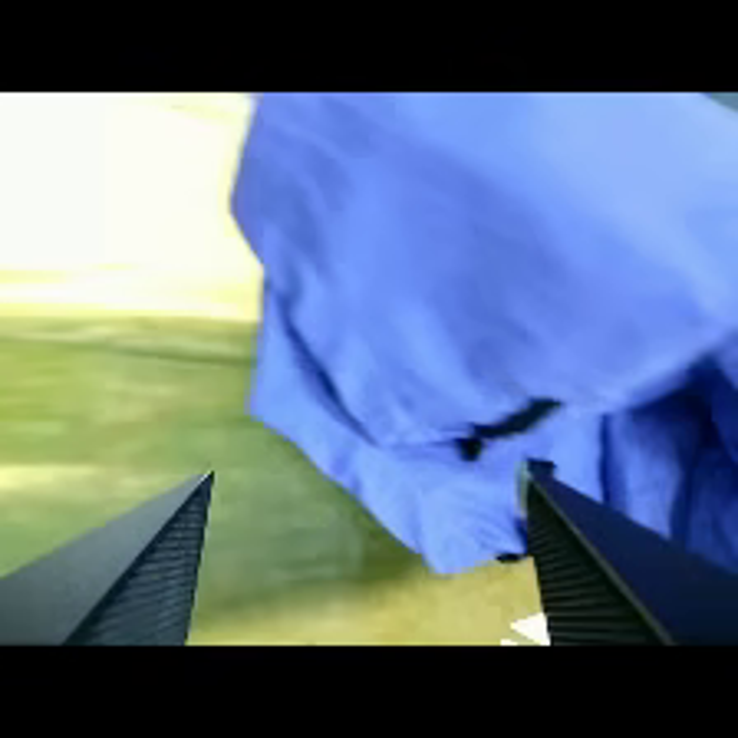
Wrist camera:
So which is further, pixel [228, 123] or pixel [446, 545]? Tell me briefly.
Probably pixel [446, 545].
So which is further, pixel [34, 196] or pixel [278, 288]? Tell me briefly.
Probably pixel [278, 288].
Quick check: how far is pixel [278, 288] from pixel [169, 436]? Tell me briefly.
About 6.4cm.
Roughly how far is pixel [34, 196] from pixel [113, 357] in the actual scene? Answer in a sentence.
That's roughly 5.4cm.
Less than 60cm from the camera: is that where pixel [34, 449] is?
Yes.
What is the depth value of pixel [113, 357]? Answer in a sentence.
The camera is 25.5cm from pixel [113, 357].
Is pixel [169, 436] more distant from the camera than 20cm?
Yes.
